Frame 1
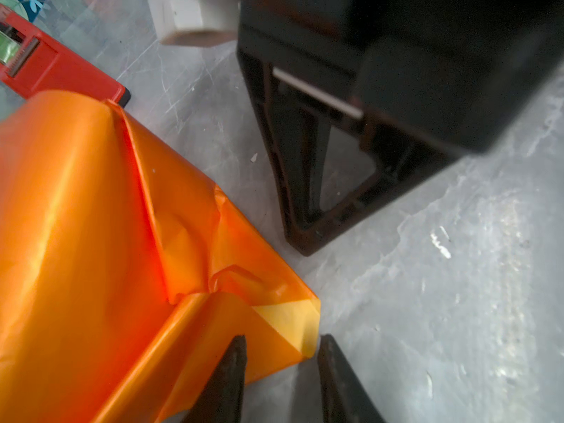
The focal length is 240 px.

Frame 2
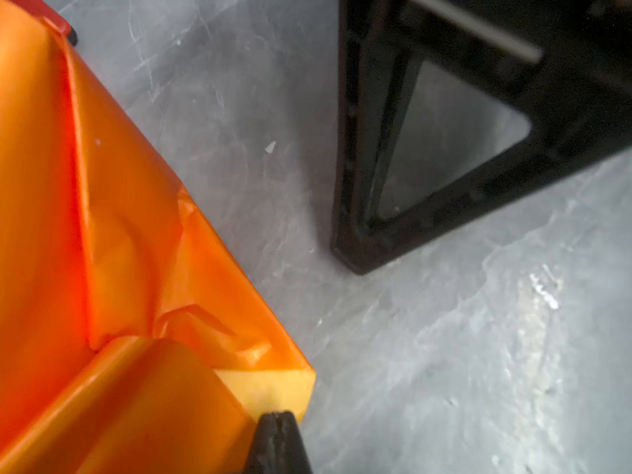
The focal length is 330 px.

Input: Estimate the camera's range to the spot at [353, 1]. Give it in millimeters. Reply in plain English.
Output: Somewhere near 71 millimeters.
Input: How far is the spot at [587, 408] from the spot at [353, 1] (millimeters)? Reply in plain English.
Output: roughly 121 millimeters
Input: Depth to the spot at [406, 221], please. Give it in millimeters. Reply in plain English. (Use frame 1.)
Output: The spot at [406, 221] sits about 116 millimeters away.
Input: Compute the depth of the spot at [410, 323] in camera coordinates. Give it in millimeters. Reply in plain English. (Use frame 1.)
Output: Its depth is about 102 millimeters.
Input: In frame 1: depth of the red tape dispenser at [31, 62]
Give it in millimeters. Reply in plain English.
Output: The red tape dispenser at [31, 62] sits about 176 millimeters away.
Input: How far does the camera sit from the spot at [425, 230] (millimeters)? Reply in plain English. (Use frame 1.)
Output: Estimated at 112 millimeters.
